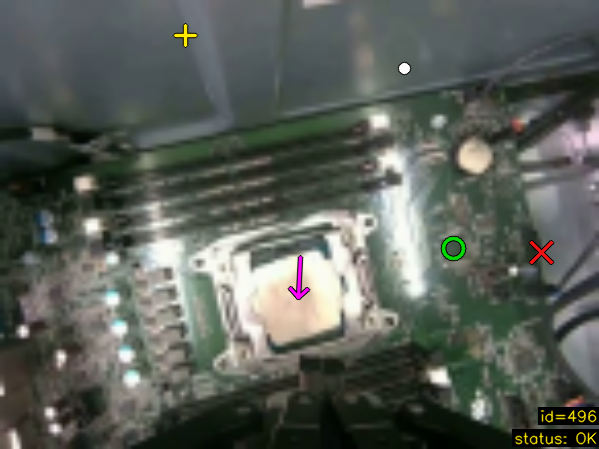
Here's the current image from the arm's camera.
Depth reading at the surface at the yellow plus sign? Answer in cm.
10.6
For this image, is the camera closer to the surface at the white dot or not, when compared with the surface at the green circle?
yes
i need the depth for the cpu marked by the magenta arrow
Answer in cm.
19.8
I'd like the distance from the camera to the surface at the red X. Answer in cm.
23.5
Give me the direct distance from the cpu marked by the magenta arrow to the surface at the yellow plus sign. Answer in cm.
13.5
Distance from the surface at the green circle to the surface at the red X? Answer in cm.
6.8
